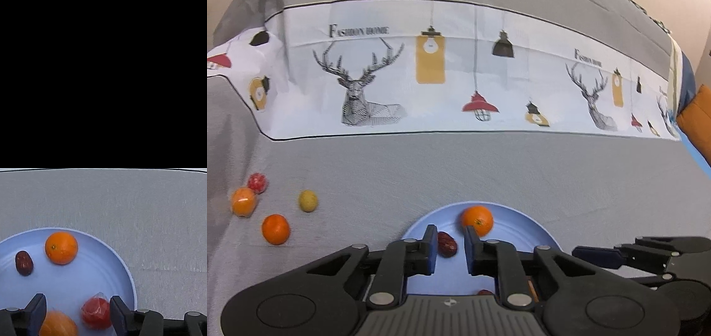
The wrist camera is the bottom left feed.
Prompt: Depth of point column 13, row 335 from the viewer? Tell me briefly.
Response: That's 72 millimeters.

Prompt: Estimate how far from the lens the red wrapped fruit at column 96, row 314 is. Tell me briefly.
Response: Its depth is about 208 millimeters.

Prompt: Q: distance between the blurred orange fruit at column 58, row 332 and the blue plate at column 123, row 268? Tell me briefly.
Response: They're about 93 millimeters apart.

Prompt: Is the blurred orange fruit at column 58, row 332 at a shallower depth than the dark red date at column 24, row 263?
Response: yes

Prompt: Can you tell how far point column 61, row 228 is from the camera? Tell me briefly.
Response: Depth: 274 millimeters.

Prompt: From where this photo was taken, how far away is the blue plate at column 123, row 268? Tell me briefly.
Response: Somewhere near 238 millimeters.

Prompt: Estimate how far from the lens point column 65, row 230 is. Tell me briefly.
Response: I'd estimate 273 millimeters.

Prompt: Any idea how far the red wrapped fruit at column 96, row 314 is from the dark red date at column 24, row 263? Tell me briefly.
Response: It comes to 104 millimeters.

